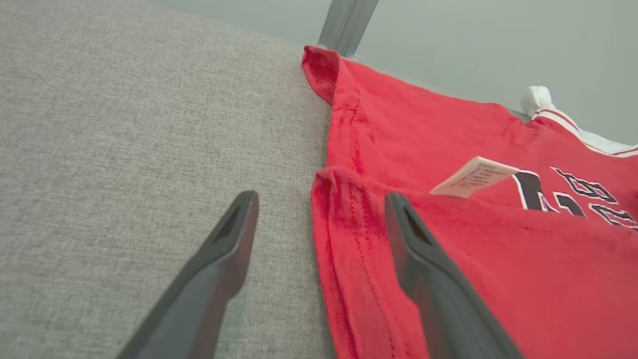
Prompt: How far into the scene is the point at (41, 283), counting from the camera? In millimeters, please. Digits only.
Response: 99

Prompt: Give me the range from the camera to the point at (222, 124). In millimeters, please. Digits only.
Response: 176

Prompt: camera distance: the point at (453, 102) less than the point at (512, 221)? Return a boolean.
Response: False

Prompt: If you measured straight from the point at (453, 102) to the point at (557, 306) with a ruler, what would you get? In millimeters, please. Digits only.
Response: 187

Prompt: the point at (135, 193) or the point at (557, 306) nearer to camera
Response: point at (135, 193)

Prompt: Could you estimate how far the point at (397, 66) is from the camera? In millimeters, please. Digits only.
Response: 653

